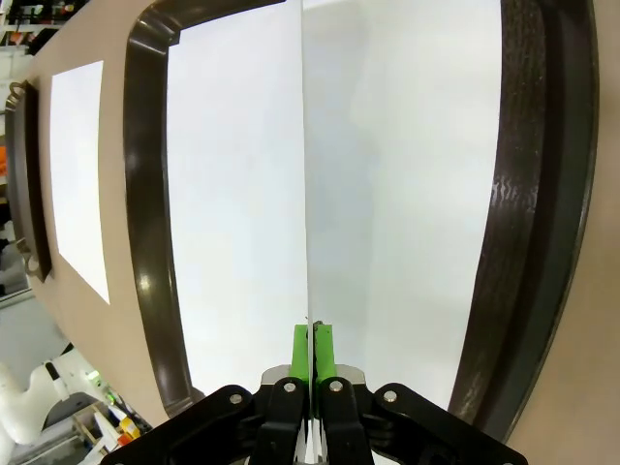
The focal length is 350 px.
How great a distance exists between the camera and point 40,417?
0.613 meters

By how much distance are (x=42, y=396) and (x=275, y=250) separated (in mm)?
896

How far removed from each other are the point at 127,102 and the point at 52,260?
0.489m

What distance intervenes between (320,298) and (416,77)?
0.420 ft

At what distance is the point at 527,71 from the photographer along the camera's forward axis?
11.3 cm

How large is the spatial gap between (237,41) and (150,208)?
146 millimetres

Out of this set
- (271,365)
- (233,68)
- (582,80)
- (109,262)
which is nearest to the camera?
(582,80)

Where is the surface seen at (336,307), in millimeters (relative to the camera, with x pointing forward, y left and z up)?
(195, -12, -37)

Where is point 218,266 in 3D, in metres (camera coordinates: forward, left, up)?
(0.241, 0.068, -0.017)

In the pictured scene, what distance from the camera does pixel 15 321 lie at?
3.125 meters

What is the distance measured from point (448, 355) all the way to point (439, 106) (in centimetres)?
12.0

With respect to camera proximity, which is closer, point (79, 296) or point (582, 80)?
point (582, 80)

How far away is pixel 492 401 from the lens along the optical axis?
15.4 centimetres

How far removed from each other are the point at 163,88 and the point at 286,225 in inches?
5.84

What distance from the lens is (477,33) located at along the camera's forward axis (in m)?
0.120

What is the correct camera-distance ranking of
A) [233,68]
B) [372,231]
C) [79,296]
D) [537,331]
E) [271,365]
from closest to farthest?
[537,331], [372,231], [233,68], [271,365], [79,296]

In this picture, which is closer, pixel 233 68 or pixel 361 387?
pixel 361 387

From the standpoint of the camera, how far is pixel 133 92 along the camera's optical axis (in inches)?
8.79

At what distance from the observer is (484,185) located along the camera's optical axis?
13.6cm

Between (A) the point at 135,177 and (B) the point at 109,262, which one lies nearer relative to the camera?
(A) the point at 135,177

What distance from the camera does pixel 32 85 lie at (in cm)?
42.9

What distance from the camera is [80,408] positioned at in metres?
2.751

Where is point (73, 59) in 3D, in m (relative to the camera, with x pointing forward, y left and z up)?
(0.329, 0.309, 0.234)
